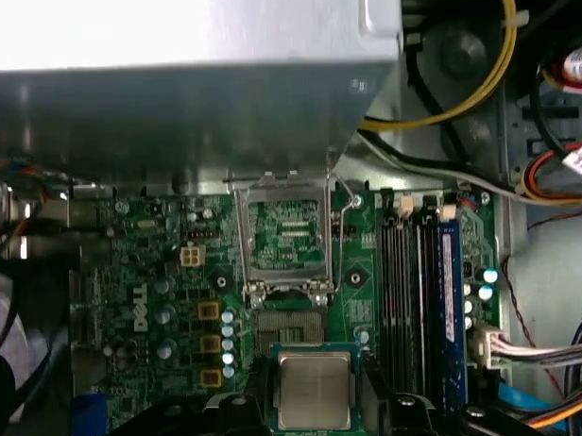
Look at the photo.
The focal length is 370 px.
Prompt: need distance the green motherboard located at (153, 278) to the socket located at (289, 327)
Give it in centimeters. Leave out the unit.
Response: 8.1

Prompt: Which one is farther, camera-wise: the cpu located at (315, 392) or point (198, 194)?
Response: point (198, 194)

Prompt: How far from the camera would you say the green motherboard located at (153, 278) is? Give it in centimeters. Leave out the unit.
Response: 21.1

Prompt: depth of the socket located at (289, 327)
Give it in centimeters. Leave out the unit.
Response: 20.7

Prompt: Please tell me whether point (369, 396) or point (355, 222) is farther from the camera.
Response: point (355, 222)

